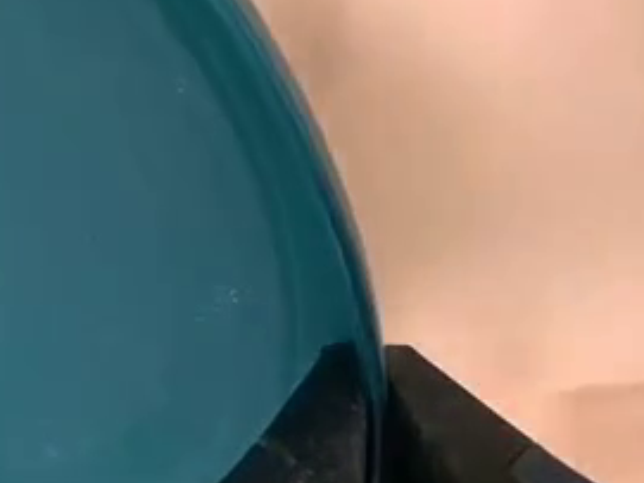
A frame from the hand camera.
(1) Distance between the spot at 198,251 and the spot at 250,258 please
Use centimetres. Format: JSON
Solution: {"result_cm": 0.9}
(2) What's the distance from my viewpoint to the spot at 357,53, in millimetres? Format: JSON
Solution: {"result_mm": 229}
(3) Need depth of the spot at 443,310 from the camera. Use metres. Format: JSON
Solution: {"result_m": 0.235}
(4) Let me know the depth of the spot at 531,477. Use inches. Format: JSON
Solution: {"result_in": 2.7}
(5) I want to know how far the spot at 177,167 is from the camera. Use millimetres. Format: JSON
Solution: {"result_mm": 113}
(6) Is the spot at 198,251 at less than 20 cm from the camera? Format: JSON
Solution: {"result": true}
